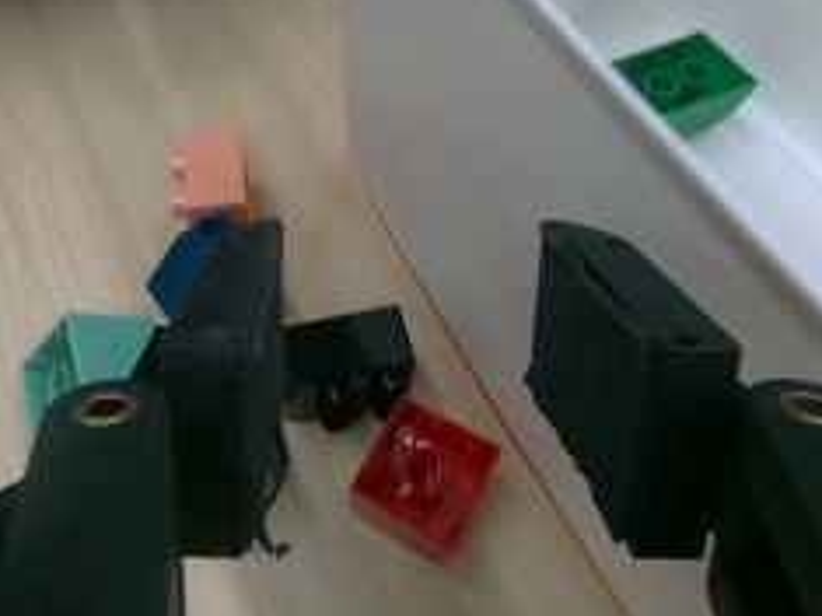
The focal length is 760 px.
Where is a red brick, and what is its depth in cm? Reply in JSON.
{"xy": [428, 474], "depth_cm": 21.4}
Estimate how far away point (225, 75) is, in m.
0.314
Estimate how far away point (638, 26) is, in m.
0.314
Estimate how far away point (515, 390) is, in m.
0.205
